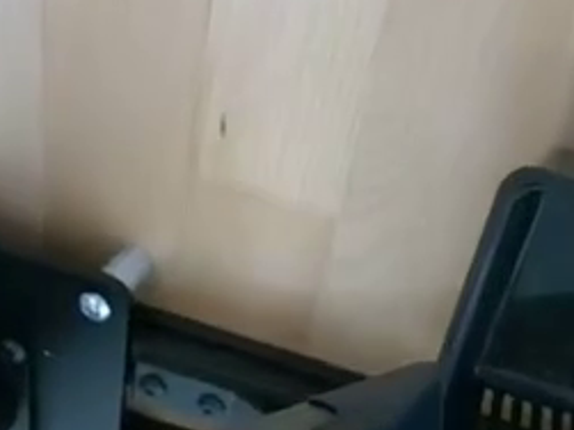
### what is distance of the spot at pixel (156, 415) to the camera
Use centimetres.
26.2 centimetres.

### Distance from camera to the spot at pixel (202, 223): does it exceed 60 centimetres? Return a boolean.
False

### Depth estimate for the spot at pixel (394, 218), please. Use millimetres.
230 millimetres.

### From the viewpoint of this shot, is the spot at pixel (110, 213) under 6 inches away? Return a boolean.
False

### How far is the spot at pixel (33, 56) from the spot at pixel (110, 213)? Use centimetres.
5.2 centimetres.

